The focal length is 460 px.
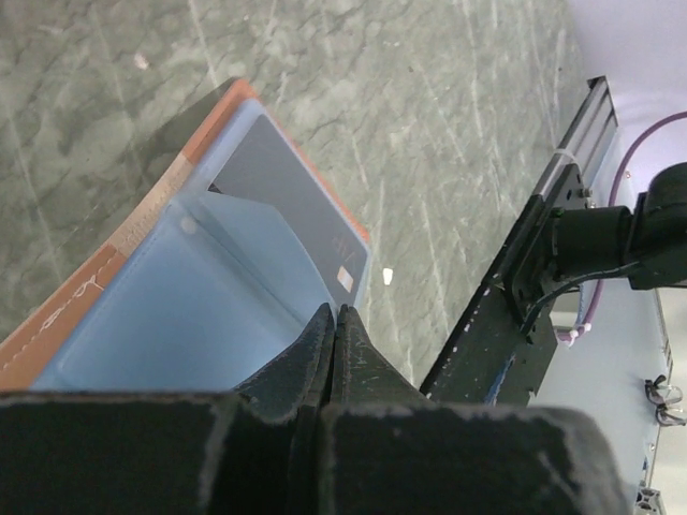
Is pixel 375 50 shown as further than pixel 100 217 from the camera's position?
Yes

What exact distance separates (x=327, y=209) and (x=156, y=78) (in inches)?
3.50

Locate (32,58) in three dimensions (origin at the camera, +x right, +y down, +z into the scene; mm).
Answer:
(-99, -64, 150)

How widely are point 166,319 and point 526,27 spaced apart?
1.366 ft

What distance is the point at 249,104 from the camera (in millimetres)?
186

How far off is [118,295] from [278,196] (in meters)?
0.080

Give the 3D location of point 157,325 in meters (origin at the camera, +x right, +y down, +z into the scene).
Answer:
(-0.060, 0.022, 0.151)

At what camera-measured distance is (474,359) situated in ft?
1.087

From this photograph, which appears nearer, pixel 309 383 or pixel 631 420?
pixel 309 383

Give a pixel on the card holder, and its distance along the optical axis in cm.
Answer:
[175, 322], 15.6 cm

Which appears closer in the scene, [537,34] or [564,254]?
[564,254]

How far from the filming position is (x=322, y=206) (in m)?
0.218

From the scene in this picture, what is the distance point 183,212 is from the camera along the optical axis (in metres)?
0.163

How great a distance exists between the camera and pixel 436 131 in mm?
307

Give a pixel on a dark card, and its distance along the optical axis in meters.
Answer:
(281, 199), 0.202 meters

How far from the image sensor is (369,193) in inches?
10.22

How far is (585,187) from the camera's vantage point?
50.8cm

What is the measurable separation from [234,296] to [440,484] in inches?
5.96

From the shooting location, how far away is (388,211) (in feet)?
0.886

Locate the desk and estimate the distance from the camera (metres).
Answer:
(421, 117), 0.296 metres
